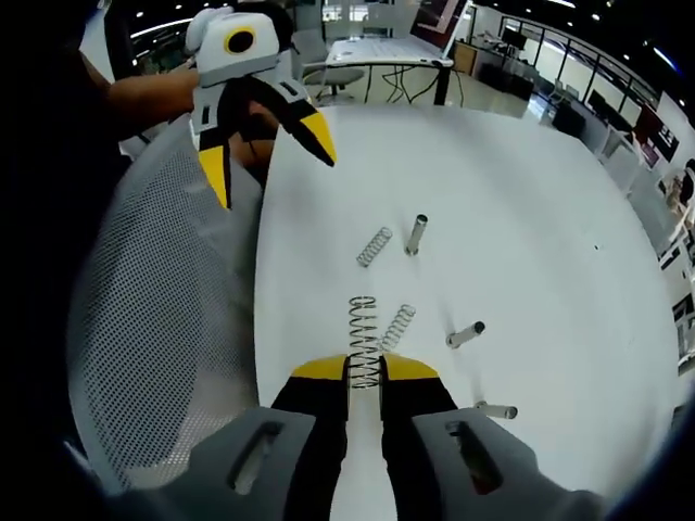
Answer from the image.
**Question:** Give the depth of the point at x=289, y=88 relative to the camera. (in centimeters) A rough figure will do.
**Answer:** The depth is 15 centimeters.

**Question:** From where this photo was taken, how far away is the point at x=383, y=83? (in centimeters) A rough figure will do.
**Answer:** About 215 centimeters.

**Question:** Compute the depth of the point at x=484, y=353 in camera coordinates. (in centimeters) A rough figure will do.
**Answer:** It's about 20 centimeters away.

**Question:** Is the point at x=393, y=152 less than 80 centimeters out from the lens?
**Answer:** yes

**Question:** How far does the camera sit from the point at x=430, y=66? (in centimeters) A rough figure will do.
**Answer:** 33 centimeters, roughly.

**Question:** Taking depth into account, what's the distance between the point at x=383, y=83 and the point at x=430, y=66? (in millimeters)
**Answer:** Around 2490 millimeters, point to point.

